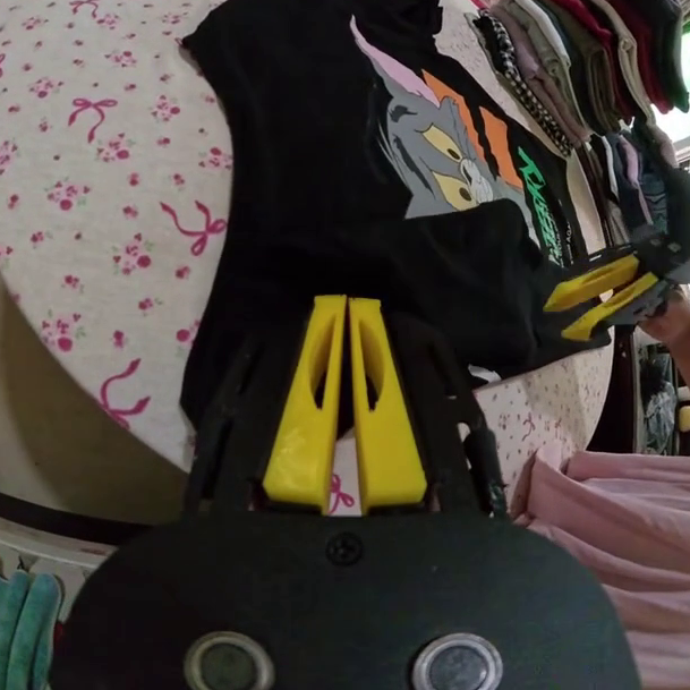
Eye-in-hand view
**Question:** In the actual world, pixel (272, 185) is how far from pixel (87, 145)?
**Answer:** 4.5 in

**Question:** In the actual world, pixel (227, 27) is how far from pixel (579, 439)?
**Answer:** 27.1 in

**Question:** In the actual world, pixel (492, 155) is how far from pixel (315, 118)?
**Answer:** 11.4 in

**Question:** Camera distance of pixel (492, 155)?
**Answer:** 14.2 in

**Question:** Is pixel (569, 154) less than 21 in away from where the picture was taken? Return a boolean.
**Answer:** False

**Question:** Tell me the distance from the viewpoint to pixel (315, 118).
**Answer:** 7.9 in

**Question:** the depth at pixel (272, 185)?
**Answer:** 7.0 in

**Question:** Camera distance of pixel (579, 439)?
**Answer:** 17.3 in

